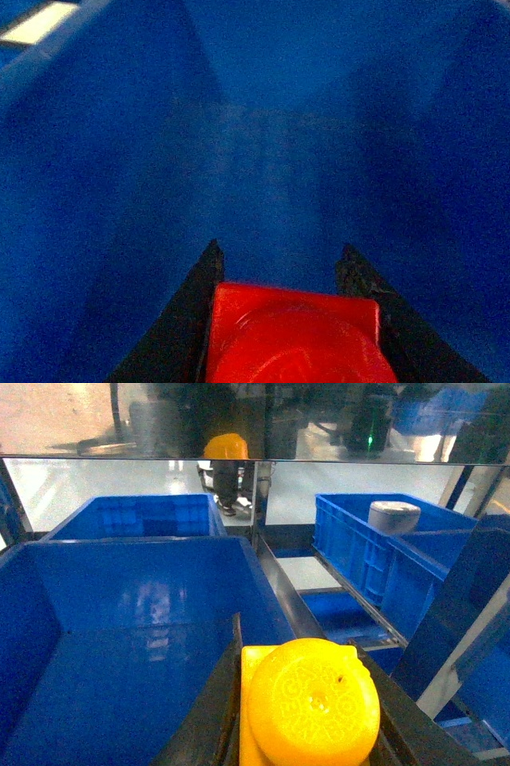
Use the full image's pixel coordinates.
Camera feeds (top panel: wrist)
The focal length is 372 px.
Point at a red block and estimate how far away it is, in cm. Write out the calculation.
Position in the image: (299, 332)
Edge pixels: (210, 332), (379, 332)
Size in pixels = 379 − 210 = 169 px
True size ≈ 3.2 cm
Depth = focal length × true size / size in pixels = 372 × 3.2 / 169 = 7.0 cm
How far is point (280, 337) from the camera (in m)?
0.064
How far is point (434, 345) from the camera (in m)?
0.065
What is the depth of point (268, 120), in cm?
45.8
